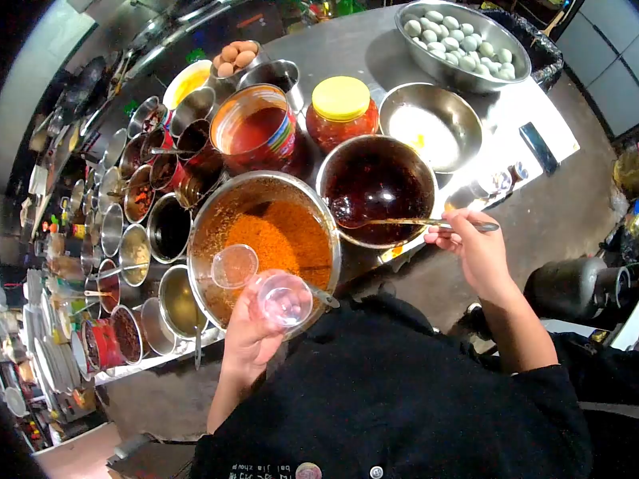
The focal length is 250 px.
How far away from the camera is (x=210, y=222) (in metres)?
0.466

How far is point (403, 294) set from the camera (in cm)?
124.9

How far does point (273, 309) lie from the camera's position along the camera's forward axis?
0.301 meters

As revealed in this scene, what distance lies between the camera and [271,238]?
50.1cm

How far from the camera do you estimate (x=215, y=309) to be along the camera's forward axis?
420mm

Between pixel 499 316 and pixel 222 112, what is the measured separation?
1.908ft

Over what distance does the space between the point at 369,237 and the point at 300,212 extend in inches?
5.67

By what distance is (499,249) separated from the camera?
0.244 metres

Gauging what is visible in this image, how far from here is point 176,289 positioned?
1.680 ft

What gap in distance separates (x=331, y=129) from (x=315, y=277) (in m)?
0.282

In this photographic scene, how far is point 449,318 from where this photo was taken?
1.218 m

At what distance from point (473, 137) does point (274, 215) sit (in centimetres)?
48.0

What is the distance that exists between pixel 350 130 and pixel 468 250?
10.90 inches

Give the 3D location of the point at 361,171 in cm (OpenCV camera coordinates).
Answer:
(8.0, -13.1, 45.4)

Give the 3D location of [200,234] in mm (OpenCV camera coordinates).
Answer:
(-240, -10, 452)

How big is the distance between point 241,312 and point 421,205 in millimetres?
350

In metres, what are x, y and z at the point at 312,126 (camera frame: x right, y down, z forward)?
(-0.016, -0.206, 0.418)

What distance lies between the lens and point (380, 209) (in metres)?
0.441
